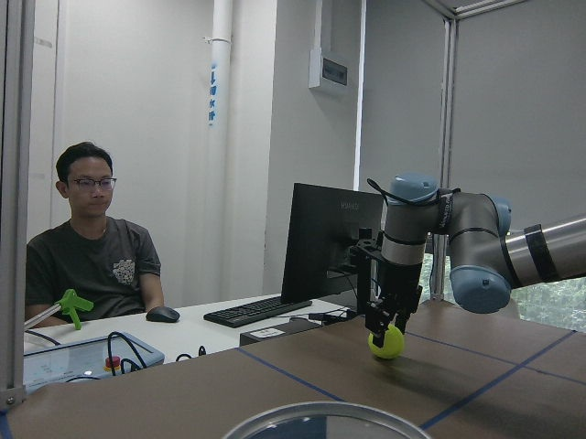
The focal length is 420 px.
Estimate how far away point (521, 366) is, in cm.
82.8
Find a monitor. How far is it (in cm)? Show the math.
Position in the image: (328, 215)
Edges: (326, 296), (339, 189)
Size in the image = √((339 - 326)² + (296 - 189)²) = 108 px
Real size ≈ 31.7 cm
Distance from the camera = focal length × real size / size in the image = 420 × 31.7 / 108 = 123.3 cm
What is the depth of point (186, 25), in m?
2.760
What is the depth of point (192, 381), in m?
0.681
